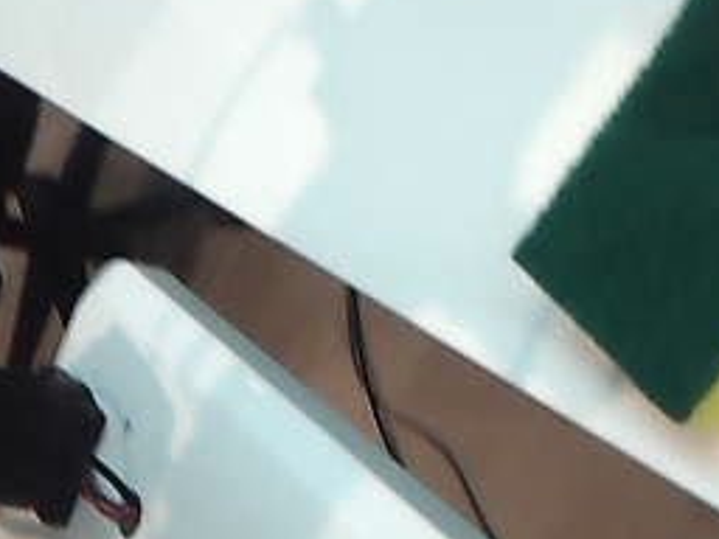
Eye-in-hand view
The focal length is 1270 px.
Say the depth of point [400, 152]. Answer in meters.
The camera is 0.421 m from point [400, 152].

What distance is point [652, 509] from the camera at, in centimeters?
About 129.5 cm.

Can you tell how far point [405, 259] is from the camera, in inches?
Approximately 16.1 in.

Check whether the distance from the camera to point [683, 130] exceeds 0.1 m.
yes

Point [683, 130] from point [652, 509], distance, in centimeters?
About 105.6 cm, straight-line.

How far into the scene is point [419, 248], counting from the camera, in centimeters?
Somewhere near 40.4 cm.

